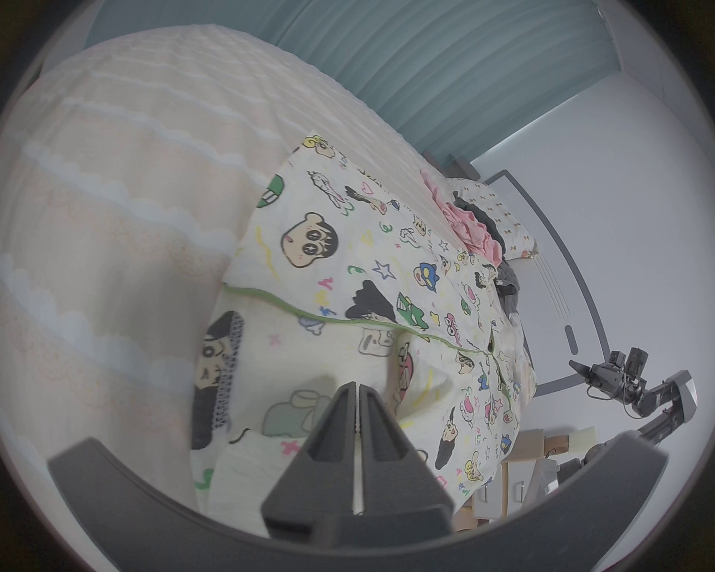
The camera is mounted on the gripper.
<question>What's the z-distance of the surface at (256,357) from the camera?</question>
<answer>about 0.088 metres</answer>
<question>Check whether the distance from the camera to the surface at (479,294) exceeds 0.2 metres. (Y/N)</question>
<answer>Y</answer>
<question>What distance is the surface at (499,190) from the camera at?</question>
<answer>about 1.156 metres</answer>
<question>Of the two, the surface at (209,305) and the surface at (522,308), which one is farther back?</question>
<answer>the surface at (522,308)</answer>
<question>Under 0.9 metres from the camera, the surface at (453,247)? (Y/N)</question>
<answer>Y</answer>
